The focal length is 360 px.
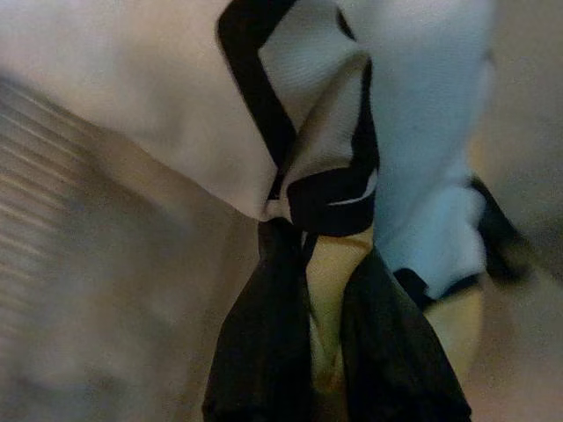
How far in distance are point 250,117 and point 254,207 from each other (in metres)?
0.023

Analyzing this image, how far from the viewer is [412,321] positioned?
2.55 inches

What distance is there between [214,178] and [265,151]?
0.020 meters

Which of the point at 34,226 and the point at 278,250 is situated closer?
the point at 278,250

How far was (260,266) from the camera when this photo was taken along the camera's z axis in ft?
0.234

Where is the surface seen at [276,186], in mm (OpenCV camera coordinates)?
(-2, -5, 78)

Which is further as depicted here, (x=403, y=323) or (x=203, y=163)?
(x=203, y=163)

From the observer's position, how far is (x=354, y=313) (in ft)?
0.213

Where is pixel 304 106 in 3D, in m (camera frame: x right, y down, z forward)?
(0.004, -0.019, 0.064)

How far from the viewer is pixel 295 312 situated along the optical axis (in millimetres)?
64

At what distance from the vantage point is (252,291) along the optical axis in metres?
0.067

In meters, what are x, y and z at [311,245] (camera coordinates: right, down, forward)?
(0.005, 0.007, 0.070)

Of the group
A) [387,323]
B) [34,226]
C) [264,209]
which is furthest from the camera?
[34,226]

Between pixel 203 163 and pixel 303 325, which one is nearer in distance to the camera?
pixel 303 325

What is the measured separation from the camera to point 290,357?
0.060m

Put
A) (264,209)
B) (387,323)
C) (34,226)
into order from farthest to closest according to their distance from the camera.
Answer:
(34,226), (264,209), (387,323)

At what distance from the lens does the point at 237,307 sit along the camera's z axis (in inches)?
2.64

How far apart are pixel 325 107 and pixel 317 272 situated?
0.031 metres

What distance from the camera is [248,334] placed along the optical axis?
0.062 metres

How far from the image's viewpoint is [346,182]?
0.065 m

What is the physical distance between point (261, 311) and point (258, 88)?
39 millimetres
